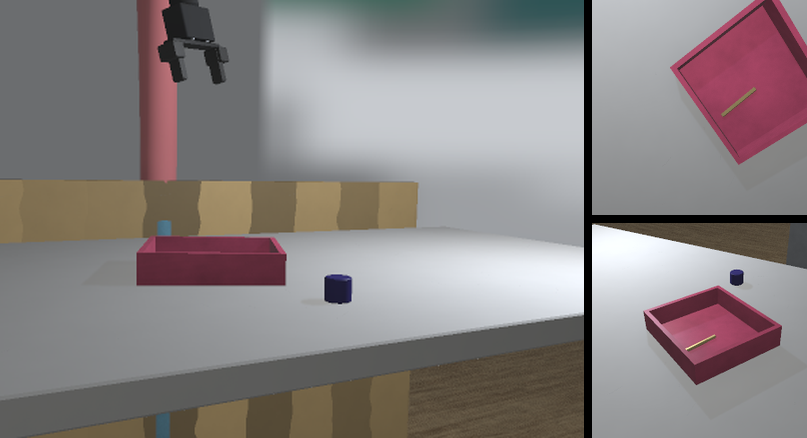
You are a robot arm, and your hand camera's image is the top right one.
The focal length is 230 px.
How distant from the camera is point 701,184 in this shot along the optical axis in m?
0.392

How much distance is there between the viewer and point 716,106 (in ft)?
1.231

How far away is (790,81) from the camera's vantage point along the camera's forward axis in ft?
1.217

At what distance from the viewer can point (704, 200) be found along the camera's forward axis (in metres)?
0.395

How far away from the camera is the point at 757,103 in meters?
0.374

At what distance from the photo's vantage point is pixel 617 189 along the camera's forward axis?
39.5 centimetres

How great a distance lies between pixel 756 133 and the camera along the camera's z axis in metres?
0.379

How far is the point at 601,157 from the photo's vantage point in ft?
1.275
